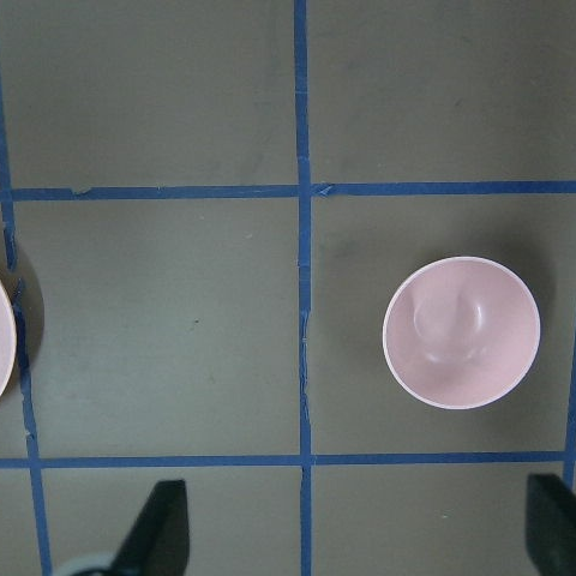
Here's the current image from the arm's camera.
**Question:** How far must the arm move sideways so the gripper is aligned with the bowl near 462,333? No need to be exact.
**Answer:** Right by 11 cm

